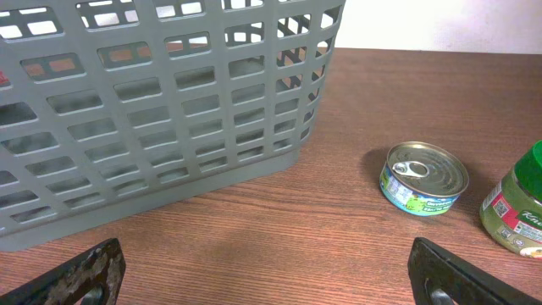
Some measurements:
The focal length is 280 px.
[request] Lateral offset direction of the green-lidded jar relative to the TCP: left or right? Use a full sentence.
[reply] From the hand's current position, the green-lidded jar is to the right.
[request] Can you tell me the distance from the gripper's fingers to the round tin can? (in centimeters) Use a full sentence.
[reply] The separation between the fingertips and the round tin can measures 22.6 centimetres.
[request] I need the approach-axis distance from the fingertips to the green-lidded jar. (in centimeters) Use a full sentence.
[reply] Ignoring sideways offset, the green-lidded jar is ahead of the fingertips along the approach axis by 11.1 centimetres.
